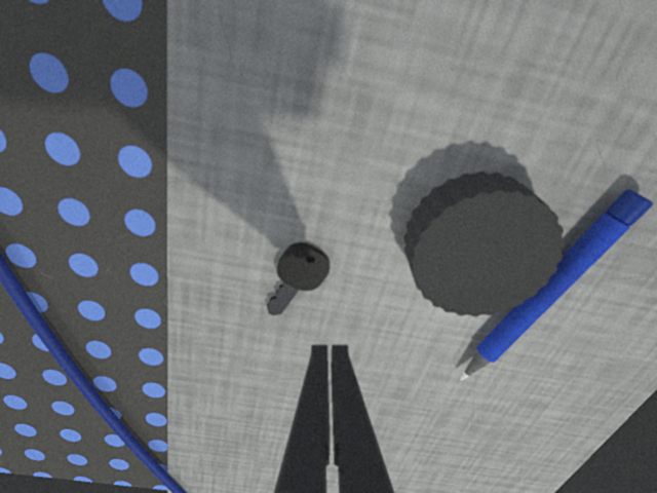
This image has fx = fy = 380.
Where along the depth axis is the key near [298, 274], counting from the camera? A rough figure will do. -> Close to 17 cm.
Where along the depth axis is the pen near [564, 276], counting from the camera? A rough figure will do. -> Close to 16 cm.
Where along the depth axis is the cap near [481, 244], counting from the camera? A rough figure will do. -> Close to 14 cm.
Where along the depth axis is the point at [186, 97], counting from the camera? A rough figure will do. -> Close to 13 cm.
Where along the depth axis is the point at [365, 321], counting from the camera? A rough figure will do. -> Close to 19 cm.
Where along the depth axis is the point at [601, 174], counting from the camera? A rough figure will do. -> Close to 15 cm.
